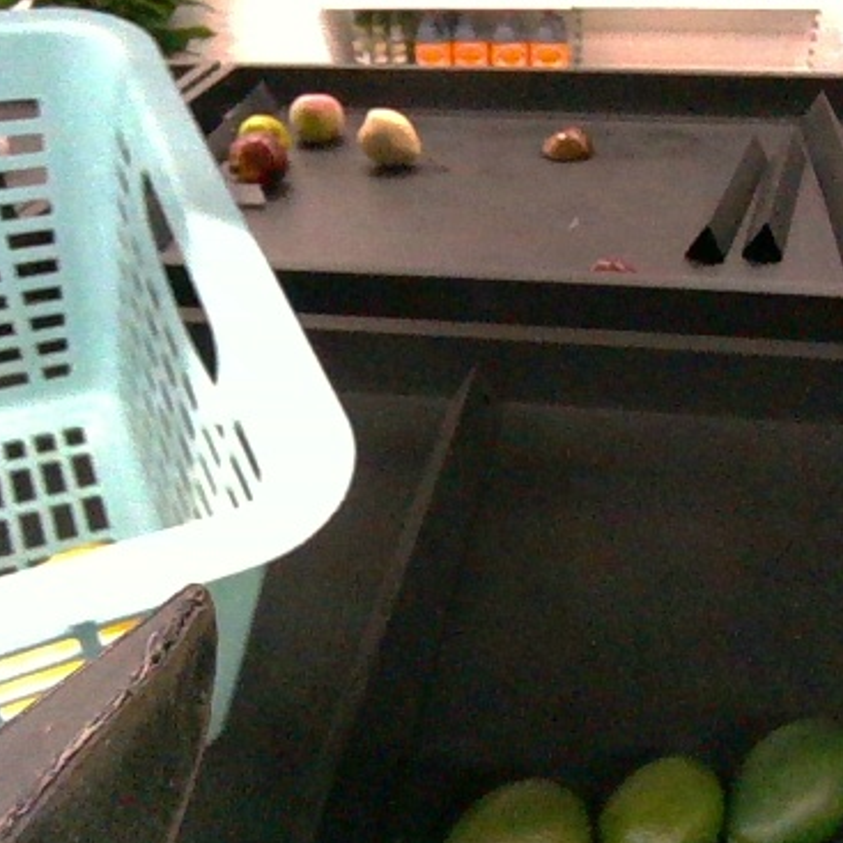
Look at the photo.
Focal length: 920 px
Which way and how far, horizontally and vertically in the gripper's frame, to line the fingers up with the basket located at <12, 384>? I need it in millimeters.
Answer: 252 millimeters left, 136 millimeters down.
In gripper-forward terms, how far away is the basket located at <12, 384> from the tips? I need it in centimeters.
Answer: 31.2 centimeters.
